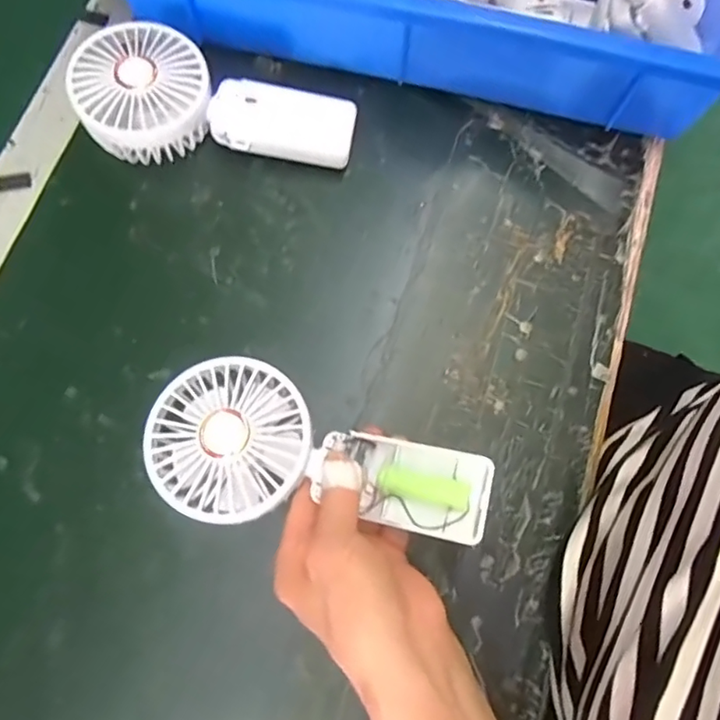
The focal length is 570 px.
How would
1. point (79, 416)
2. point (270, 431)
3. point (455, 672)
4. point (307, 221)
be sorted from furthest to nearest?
point (307, 221) → point (79, 416) → point (270, 431) → point (455, 672)

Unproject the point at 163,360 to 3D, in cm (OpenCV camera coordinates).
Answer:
(-12.2, 0.0, 35.1)

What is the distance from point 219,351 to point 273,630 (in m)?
0.163

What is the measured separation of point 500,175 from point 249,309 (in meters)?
0.197

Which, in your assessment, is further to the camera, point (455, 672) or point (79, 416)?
point (79, 416)

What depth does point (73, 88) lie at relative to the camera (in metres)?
0.360

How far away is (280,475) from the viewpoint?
0.291m

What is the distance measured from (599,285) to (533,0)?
195mm

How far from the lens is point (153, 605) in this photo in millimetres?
312

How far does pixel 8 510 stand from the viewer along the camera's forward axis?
32.7 centimetres

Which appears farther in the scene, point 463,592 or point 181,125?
point 181,125

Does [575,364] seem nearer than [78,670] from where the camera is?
No

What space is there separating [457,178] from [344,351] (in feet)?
0.488

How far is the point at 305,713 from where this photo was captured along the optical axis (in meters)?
0.301

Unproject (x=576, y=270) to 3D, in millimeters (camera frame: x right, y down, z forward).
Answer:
(143, -60, 377)

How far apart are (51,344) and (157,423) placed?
106 millimetres

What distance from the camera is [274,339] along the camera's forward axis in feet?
1.151

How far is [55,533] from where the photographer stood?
1.061ft

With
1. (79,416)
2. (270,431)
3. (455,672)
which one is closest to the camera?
(455,672)

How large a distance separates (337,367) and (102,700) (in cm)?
22.0

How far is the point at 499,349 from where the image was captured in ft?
1.185

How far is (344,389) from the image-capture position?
34.6 centimetres

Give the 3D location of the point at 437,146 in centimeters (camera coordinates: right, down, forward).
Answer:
(5.5, -15.2, 40.3)
